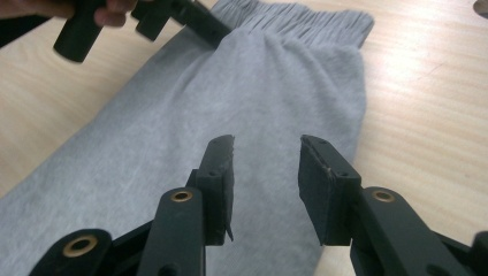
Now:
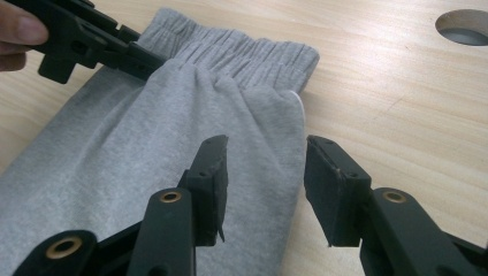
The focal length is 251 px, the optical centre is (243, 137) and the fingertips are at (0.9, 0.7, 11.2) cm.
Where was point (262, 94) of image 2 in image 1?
[327, 48]
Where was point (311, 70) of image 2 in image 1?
[367, 33]
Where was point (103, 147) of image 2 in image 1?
[183, 94]
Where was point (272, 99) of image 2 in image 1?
[336, 51]
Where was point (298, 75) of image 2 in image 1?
[357, 35]
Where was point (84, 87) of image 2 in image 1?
[163, 49]
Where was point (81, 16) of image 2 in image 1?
out of view
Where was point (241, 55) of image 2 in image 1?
[303, 23]
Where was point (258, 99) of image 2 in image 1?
[324, 52]
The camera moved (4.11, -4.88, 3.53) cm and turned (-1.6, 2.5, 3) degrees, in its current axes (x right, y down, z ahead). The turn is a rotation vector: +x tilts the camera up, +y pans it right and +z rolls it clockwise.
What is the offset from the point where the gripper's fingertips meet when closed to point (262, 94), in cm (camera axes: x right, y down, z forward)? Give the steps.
Same point in image 1: (327, 48)
Lens distortion: small
Corrected for the turn = (327, 48) rotated by (1.6, -2.5, -3) degrees = (311, 37)
Parallax in y = 37 - 94 = -57 px
Pixels from centre = 37 - 137 = -100 px
Depth = (focal length · move down - pixels from centre · move ahead) / parallax = (251 · (-4.88) - (-100) · 3.53) / (-57) = (-1224.88 - (-353)) / (-57) = -871.88 / (-57) = 15.3 cm
Right of the camera = (x - centre x) · depth / focal length = (262 - 243) · 15.3 / 251 = 1.2 cm
Down from the camera = (y - centre y) · depth / focal length = (94 - 137) · 15.3 / 251 = -2.6 cm
Offset = (right, down, depth) - fingertips = (1.2, -2.6, 15.3) - (0.9, 0.7, 11.2) = (0.3, -3.3, 4.1) cm
Would the fingertips close on that exact spot? no
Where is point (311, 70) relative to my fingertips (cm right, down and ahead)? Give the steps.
Same point in image 1: (367, 33)
Lens distortion: small
Corrected for the turn = (367, 33) rotated by (1.6, -2.5, -3) degrees = (349, 21)
Parallax in y = 21 - 70 = -49 px
Pixels from centre = 21 - 137 = -116 px
Depth = (focal length · move down - pixels from centre · move ahead) / parallax = (251 · (-4.88) - (-116) · 3.53) / (-49) = (-1224.88 - (-409.48)) / (-49) = -815.4 / (-49) = 16.6 cm
Right of the camera = (x - centre x) · depth / focal length = (311 - 243) · 16.6 / 251 = 4.5 cm
Down from the camera = (y - centre y) · depth / focal length = (70 - 137) · 16.6 / 251 = -4.4 cm
Offset = (right, down, depth) - fingertips = (4.5, -4.4, 16.6) - (0.9, 0.7, 11.2) = (3.6, -5.1, 5.4) cm
Would the fingertips close on that exact spot? no
